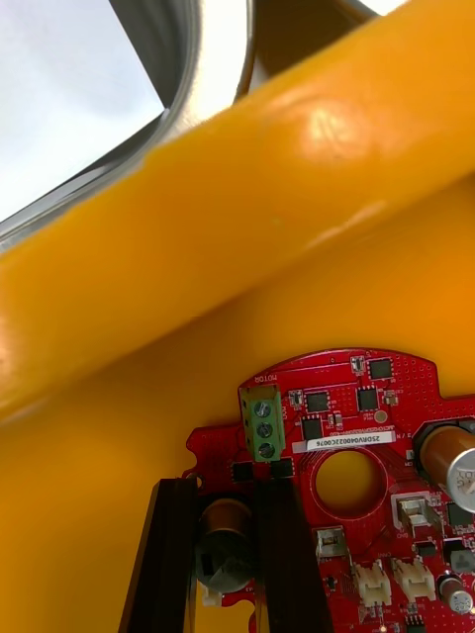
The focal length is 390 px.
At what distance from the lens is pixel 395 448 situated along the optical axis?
10.2 cm

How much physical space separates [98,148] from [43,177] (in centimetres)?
1.7

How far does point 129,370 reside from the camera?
0.11 meters

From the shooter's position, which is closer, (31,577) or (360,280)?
(360,280)

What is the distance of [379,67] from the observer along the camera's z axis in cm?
3.4

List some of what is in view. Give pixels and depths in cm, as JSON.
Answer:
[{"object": "circuit board", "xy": [337, 420], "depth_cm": 10.3}]

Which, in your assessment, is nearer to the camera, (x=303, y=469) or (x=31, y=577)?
(x=303, y=469)

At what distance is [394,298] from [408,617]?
8.4cm

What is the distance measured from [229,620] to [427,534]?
0.07 m

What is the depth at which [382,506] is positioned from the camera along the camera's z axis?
0.338 ft

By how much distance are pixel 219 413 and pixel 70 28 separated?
105mm

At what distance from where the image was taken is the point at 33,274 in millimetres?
39

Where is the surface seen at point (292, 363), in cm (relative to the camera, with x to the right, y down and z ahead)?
(1.7, 1.5, 10.3)

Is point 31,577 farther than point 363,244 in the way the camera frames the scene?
Yes

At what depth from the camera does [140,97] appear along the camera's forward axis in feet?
0.31

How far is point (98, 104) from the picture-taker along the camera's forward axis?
0.10 metres

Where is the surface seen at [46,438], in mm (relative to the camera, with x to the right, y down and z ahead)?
(-54, 39, 115)

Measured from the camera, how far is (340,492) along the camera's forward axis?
4.17 inches
